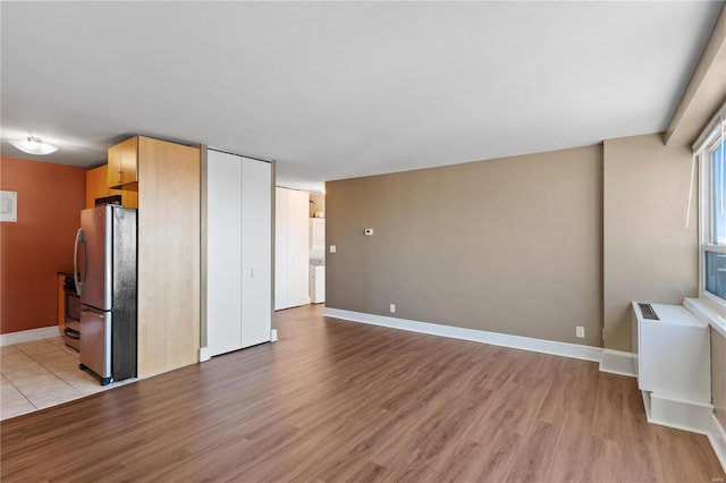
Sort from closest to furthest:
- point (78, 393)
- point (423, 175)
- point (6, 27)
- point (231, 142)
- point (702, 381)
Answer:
point (6, 27)
point (702, 381)
point (78, 393)
point (231, 142)
point (423, 175)

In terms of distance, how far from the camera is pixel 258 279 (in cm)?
468

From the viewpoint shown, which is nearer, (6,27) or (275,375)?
(6,27)

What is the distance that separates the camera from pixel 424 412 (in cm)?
283

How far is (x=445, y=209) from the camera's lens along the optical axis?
517 cm

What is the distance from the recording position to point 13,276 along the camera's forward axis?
4.74 metres

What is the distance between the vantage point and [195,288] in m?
3.98

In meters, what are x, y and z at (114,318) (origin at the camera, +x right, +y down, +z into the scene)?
(-2.44, 0.75, 3.37)

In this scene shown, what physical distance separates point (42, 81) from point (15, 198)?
354cm

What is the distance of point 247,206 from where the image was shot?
453cm

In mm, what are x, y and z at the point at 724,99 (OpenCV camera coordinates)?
(2474, -975, 2357)

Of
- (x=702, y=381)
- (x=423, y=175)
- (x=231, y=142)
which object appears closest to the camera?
(x=702, y=381)

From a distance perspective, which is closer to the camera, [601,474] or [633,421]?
[601,474]

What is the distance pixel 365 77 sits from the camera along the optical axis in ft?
7.74

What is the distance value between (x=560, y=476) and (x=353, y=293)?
4356 mm

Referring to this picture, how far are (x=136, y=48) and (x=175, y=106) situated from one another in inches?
35.1

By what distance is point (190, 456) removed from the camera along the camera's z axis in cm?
224

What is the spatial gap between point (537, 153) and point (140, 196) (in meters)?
4.62

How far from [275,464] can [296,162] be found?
381 centimetres

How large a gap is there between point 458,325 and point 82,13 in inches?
195

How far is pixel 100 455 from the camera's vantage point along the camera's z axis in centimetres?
225

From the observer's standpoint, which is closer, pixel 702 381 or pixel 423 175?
pixel 702 381

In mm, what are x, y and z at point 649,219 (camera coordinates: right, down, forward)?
(2980, -230, 3582)
